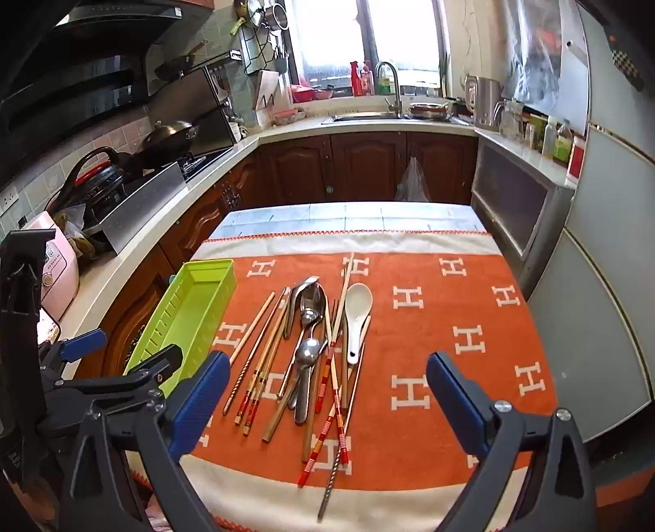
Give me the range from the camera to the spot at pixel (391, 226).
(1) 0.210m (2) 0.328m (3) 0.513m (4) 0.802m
3
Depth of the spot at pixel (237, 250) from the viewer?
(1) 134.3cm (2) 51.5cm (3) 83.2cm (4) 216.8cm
2
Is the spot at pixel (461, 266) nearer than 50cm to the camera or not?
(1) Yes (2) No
1
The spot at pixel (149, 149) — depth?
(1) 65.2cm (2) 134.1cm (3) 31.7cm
1
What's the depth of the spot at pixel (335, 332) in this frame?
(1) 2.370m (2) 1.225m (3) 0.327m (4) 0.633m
3
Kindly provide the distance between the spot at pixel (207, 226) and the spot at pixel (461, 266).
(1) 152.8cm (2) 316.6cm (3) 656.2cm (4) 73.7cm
4
